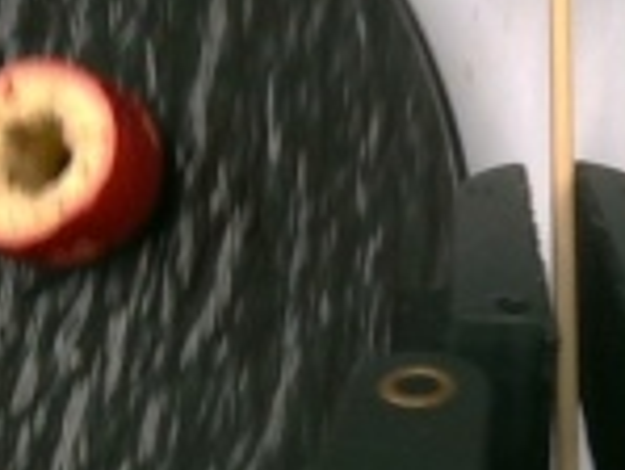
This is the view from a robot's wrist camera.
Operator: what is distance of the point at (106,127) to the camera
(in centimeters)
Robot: 13.3
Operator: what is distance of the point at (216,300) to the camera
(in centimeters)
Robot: 14.2
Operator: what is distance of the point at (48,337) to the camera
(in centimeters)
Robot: 14.7
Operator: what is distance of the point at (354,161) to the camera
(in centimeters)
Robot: 13.7
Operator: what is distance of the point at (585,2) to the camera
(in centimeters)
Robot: 15.6
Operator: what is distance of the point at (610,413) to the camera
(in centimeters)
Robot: 7.9
